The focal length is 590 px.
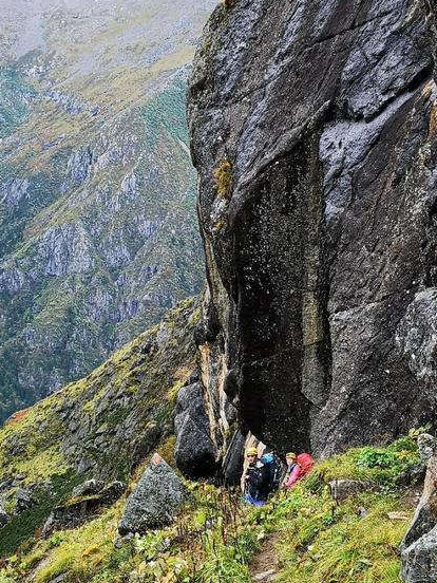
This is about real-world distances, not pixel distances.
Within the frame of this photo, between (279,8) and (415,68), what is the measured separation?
501 cm

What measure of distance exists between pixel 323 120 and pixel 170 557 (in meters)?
11.3

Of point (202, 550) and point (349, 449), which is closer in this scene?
point (202, 550)

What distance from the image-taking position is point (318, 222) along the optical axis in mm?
15681

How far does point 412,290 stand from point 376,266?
1.26 m

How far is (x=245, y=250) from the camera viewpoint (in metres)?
16.8

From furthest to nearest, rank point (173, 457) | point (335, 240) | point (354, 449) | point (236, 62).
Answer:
point (173, 457), point (236, 62), point (335, 240), point (354, 449)

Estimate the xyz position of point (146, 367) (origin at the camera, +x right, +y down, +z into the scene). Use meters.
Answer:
(-8.49, 8.88, 68.76)

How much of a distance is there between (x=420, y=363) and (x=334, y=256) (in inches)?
331

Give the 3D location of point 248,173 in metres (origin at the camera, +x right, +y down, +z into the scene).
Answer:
(0.83, -3.25, 16.60)

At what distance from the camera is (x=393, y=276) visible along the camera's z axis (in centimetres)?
1400

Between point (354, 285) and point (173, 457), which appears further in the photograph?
point (173, 457)

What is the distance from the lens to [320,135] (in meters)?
15.8

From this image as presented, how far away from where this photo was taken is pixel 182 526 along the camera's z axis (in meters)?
12.5

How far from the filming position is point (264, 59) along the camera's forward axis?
688 inches

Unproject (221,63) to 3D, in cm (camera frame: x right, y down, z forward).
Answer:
(7, -705, 1873)

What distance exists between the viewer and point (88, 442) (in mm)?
65701

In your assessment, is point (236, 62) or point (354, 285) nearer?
point (354, 285)

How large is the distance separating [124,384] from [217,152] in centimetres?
5315

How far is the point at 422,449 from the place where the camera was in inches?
396

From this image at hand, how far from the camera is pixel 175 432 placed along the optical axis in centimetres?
3960

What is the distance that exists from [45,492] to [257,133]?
53545 mm

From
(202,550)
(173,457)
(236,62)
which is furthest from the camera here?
(173,457)
